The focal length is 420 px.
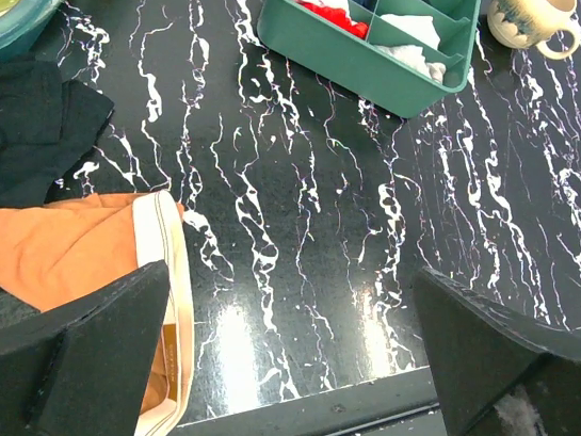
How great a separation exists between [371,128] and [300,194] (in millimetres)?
130

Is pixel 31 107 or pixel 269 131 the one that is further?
pixel 269 131

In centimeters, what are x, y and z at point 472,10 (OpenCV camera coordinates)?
(21.8, -24.9, 48.6)

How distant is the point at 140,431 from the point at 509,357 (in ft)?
0.988

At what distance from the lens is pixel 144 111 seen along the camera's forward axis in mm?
401

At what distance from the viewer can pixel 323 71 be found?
18.50 inches

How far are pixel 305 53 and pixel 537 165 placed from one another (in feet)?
1.202

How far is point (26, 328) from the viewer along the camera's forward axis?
0.271 ft

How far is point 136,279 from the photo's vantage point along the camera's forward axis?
0.390ft

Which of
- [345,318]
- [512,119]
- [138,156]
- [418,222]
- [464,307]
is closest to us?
[464,307]

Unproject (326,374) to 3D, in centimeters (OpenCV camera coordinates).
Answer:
(3.4, 14.9, 39.4)

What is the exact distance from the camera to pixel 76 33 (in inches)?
15.65

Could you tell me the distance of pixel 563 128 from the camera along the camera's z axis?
61.1cm

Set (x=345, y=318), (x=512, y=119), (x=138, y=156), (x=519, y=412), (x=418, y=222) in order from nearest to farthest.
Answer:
(x=519, y=412) → (x=138, y=156) → (x=345, y=318) → (x=418, y=222) → (x=512, y=119)

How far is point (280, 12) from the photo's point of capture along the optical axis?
41.1cm

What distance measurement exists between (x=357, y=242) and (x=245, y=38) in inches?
10.14

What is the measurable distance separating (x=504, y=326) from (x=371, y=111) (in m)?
0.438

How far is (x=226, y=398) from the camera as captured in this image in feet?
1.180

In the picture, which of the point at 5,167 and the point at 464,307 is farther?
the point at 5,167

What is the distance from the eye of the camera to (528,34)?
56.3 centimetres

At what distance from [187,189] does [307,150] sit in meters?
0.137

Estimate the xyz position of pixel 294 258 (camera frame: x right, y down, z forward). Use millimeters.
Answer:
(4, 40, 414)

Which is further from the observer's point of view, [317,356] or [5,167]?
[317,356]
